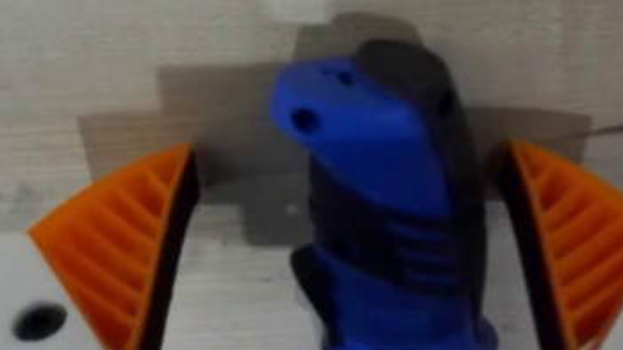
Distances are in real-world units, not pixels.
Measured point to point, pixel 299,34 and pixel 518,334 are 144 mm apart.
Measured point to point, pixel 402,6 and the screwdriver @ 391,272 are 70 mm apart.
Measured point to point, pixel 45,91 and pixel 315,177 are 81 mm apart.
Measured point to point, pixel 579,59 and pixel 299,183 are 90 mm apart.
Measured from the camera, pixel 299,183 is 205 mm away.
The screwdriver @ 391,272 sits 160 mm from the camera.
